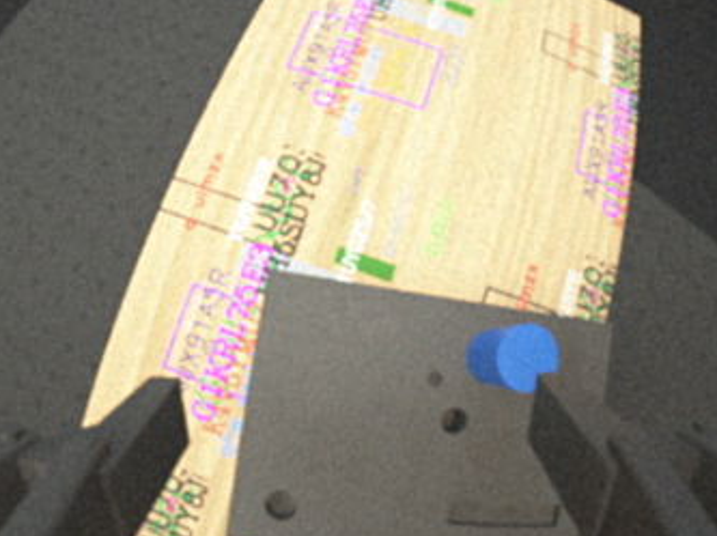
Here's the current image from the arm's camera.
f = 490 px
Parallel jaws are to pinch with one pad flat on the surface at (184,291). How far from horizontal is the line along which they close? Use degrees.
90°

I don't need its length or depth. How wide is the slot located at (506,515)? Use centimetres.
0.8 cm

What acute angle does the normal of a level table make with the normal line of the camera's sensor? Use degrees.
10°

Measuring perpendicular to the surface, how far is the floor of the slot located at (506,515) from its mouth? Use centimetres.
0.4 cm

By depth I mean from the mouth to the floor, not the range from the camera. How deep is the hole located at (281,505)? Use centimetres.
0.7 cm

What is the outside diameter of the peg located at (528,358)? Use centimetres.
1.8 cm

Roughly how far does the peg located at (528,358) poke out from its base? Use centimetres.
2.8 cm

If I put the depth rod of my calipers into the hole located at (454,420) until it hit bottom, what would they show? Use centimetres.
1.5 cm

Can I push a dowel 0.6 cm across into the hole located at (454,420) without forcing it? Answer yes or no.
yes

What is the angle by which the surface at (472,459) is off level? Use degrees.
0°

